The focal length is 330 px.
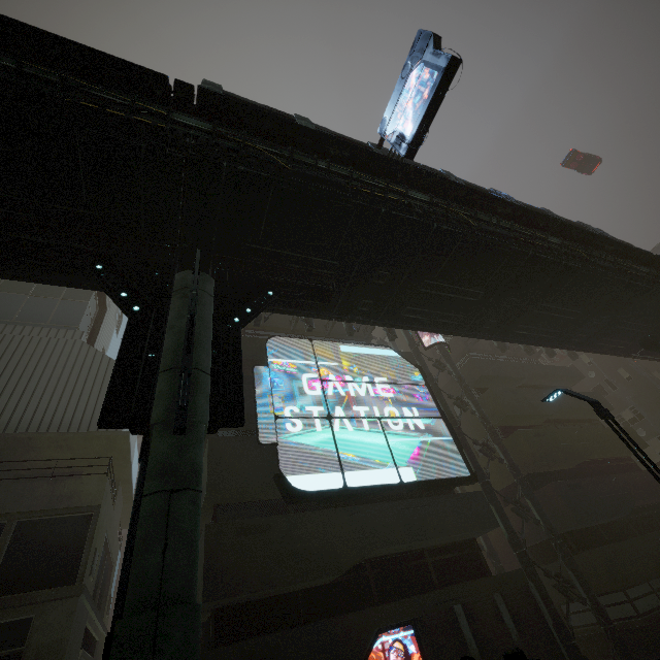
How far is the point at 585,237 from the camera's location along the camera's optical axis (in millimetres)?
12562

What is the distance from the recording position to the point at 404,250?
400 inches

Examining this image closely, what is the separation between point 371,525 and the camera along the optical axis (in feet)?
40.3

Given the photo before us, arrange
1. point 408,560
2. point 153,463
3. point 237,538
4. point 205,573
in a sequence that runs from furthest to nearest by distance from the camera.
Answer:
point 408,560 > point 237,538 > point 205,573 > point 153,463

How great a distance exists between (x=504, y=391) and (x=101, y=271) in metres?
22.4

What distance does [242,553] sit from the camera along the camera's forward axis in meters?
10.3

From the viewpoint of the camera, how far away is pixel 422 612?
1085 cm

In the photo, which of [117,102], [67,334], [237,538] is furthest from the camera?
[67,334]

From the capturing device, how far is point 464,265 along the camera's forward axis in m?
11.2

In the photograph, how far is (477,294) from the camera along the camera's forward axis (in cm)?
1236

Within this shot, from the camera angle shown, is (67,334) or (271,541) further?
(67,334)

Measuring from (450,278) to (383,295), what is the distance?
7.97 ft

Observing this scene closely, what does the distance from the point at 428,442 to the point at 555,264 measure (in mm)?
9303

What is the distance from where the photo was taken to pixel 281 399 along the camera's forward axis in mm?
14523

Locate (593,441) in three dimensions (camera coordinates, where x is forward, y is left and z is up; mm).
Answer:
(20984, -16755, -7115)

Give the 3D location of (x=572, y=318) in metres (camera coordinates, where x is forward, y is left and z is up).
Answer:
(14.90, -10.96, 0.54)

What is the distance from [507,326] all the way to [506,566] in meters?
14.8

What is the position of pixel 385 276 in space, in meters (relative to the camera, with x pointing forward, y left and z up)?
(10.77, -1.80, 1.73)

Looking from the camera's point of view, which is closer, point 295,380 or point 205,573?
point 205,573

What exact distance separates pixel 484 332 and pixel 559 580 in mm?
11033

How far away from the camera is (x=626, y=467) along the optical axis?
22.5 m

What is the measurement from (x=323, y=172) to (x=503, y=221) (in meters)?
6.31

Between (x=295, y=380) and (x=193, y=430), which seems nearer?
(x=193, y=430)
